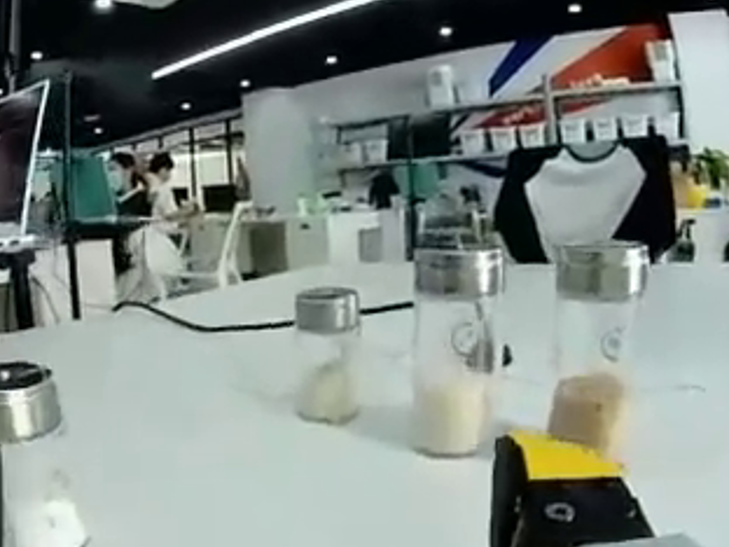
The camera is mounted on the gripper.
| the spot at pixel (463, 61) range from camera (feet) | 17.0 |
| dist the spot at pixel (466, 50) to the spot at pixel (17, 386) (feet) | 18.9 |
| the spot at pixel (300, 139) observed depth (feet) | 18.8 |
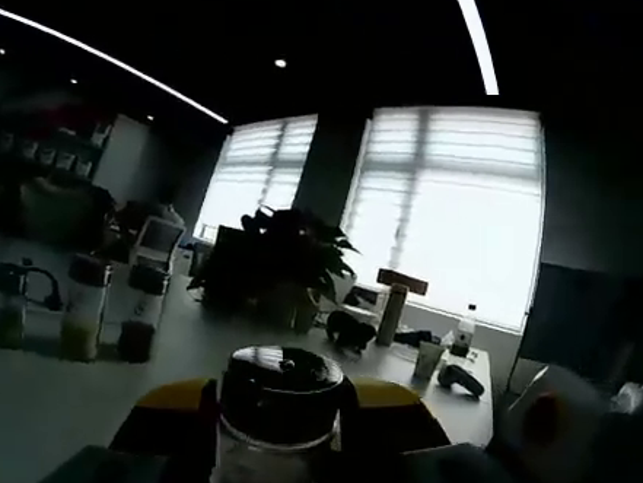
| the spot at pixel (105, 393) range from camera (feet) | 0.7 |
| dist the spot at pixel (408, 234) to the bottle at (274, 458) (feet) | 8.1 |
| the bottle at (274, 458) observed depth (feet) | 0.3 |
